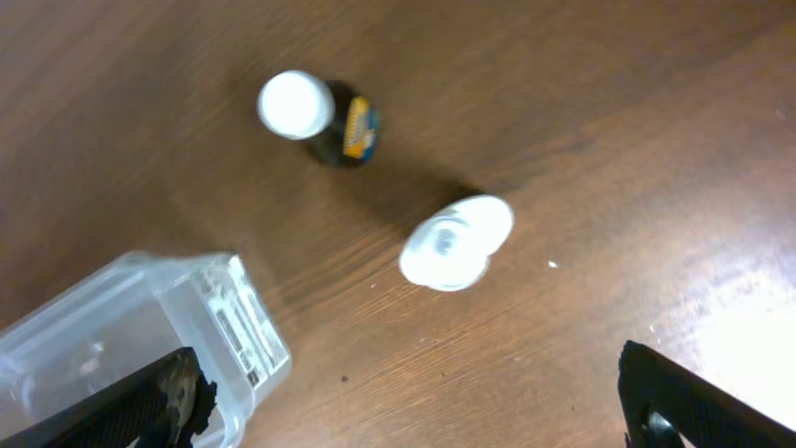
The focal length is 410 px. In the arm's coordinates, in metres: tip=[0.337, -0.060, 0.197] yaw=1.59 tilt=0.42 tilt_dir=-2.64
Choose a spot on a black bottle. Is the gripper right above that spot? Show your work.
Black bottle: pixel (312, 115)
Spot straight below the gripper: (452, 255)
Gap right in the image ≈ -0.060 m
Gap up in the image ≈ 0.081 m
Image right, in the arm's axes = (cos(yaw), sin(yaw)) = (cos(1.59), sin(1.59)) = (-0.019, 1.000)
Image up, in the arm's axes = (-sin(yaw), cos(yaw)) = (-1.000, -0.019)
Move = gap right × image right + gap up × image up = -0.060 × (-0.019, 1.000) + 0.081 × (-1.000, -0.019) = (-0.080, -0.062) m
New position = tip + move = (0.337, -0.060) + (-0.080, -0.062) = (0.257, -0.122) m
Length of the move = √((-0.080)² + (-0.062)²) = 0.101 m
Lined up (within 0.02 m)? 0.101 ≥ 0.02, so no
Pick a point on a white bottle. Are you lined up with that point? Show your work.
White bottle: pixel (454, 243)
Spot straight below the gripper: (452, 255)
Gap right in the image ≈ 0.009 m
Gap up in the image ≈ 0.023 m
Image right, in the arm's axes = (cos(yaw), sin(yaw)) = (cos(1.59), sin(1.59)) = (-0.019, 1.000)
Image up, in the arm's axes = (-sin(yaw), cos(yaw)) = (-1.000, -0.019)
Move = gap right × image right + gap up × image up = 0.009 × (-0.019, 1.000) + 0.023 × (-1.000, -0.019) = (-0.023, 0.009) m
New position = tip + move = (0.337, -0.060) + (-0.023, 0.009) = (0.314, -0.051) m
Length of the move = √((-0.023)² + 0.009²) = 0.025 m
Lined up (within 0.02 m)? 0.025 ≥ 0.02, so no
